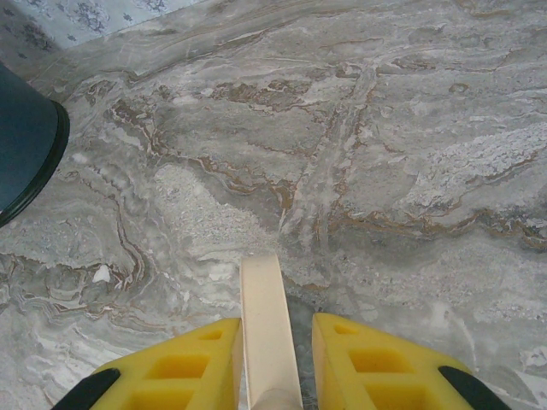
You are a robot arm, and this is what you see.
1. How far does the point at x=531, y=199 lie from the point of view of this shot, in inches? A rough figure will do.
Somewhere near 9 in.
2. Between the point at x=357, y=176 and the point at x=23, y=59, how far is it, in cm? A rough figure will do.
It comes to 66 cm.
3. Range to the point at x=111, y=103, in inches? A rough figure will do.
Estimated at 18 in.
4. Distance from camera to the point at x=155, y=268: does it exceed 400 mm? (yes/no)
No.
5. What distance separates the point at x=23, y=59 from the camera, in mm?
597 mm from the camera.
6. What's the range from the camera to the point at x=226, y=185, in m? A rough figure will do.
Roughly 0.33 m.
